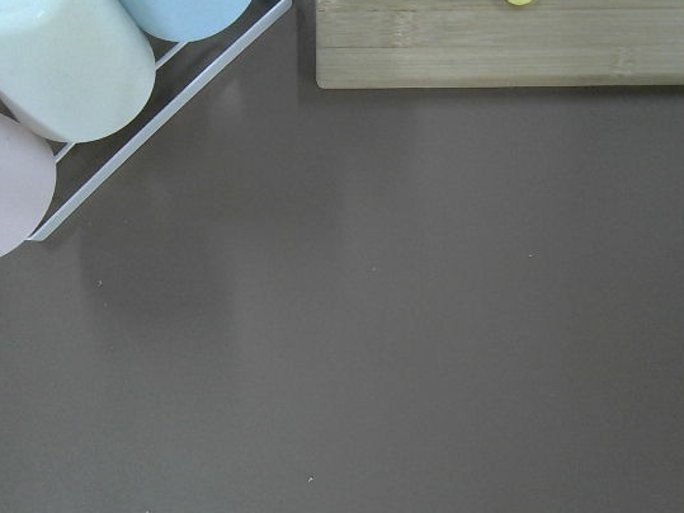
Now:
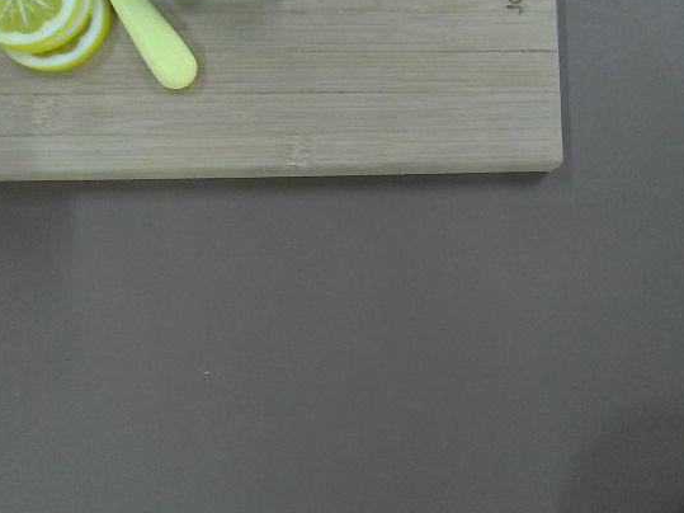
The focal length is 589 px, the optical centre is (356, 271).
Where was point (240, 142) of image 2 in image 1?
[572, 53]
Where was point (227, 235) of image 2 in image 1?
[547, 137]
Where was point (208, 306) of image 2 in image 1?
[530, 199]
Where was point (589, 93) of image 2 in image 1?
out of view
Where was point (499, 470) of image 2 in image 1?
out of view
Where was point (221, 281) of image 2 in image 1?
[541, 177]
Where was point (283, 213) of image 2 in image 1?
[596, 118]
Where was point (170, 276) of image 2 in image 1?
[498, 172]
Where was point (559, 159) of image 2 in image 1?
out of view
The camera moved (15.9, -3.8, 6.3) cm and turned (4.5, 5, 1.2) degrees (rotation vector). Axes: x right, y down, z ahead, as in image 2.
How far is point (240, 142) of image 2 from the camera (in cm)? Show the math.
Match in image 1: (572, 53)
Lens distortion: small
Corrected for the turn = (572, 53) rotated by (-4.5, -5, -1.2) degrees = (507, 106)
Disparity in x = 507 - 240 = 267 px
Pixels from centre = 507 - 356 = 151 px
Depth = (focal length * move right - pixels from centre * move ahead) / disparity = (589 * 15.9 - 151 * 6.3) / 267 = (9365.1 - 951.3) / 267 = 8413.8 / 267 = 31.5 cm
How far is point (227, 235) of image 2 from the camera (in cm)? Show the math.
Match in image 1: (547, 137)
Lens distortion: small
Corrected for the turn = (547, 137) rotated by (-4.5, -5, -1.2) degrees = (487, 184)
Disparity in x = 487 - 227 = 260 px
Pixels from centre = 487 - 356 = 131 px
Depth = (focal length * move right - pixels from centre * move ahead) / disparity = (589 * 15.9 - 131 * 6.3) / 260 = (9365.1 - 825.3) / 260 = 8539.8 / 260 = 32.8 cm
